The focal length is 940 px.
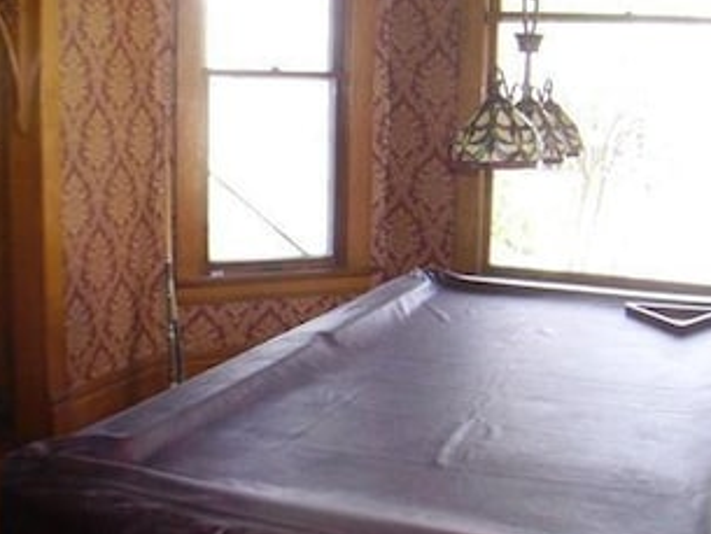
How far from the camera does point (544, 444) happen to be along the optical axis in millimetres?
1904

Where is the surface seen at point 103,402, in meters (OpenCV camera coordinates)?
(-1.09, 0.58, 4.10)

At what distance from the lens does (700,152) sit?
4.39m

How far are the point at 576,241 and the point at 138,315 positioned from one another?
2095 mm

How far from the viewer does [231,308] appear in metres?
4.52

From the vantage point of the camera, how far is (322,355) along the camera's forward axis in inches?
94.7

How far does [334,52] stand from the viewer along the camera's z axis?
14.8 ft

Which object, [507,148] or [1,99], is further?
[1,99]

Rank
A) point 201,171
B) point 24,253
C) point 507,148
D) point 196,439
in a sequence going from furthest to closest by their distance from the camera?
point 201,171 → point 24,253 → point 507,148 → point 196,439

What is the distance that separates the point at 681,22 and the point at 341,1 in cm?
156

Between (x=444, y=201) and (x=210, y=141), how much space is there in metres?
1.16

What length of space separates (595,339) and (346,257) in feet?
6.74

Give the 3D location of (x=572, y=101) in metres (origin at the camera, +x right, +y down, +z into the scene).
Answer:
(1.02, -0.79, 4.46)

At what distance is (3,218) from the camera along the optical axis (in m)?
4.30

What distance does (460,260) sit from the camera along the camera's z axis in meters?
4.58

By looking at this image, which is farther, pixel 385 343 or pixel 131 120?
pixel 131 120

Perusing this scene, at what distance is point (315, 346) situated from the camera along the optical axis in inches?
95.5

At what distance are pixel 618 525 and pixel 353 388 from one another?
2.67 ft

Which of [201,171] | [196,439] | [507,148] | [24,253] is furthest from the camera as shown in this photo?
[201,171]

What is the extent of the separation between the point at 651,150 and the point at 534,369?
2.36 meters

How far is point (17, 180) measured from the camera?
3672 mm

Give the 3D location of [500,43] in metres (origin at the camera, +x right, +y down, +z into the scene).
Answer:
(0.69, -1.07, 4.47)

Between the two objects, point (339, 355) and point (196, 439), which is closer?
point (196, 439)
